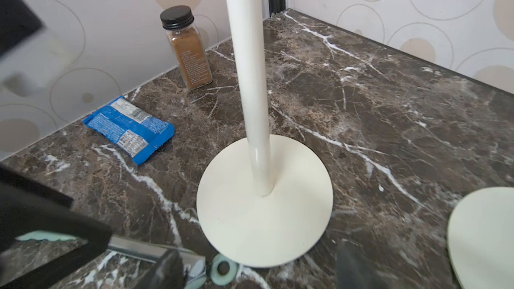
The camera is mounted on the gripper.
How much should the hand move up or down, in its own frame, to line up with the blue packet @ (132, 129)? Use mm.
72 millimetres down
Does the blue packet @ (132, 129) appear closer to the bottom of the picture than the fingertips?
No
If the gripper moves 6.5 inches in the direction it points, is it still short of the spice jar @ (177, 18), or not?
Yes
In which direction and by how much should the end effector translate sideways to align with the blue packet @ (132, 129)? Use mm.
168 millimetres to the left
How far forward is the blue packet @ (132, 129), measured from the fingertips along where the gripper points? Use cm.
Around 22.3 centimetres
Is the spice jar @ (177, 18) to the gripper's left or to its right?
Left
